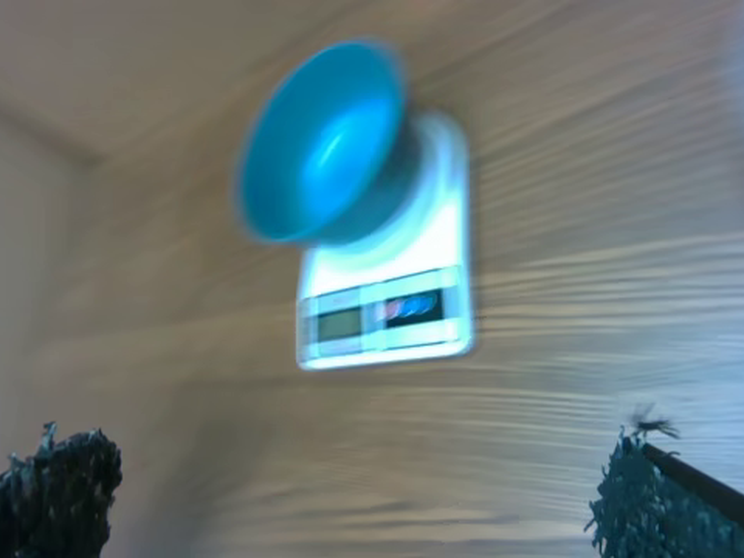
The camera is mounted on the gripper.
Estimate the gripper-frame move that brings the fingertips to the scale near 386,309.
1.4 cm right, then 11.4 cm down, then 27.4 cm forward
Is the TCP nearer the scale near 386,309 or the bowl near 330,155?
The scale
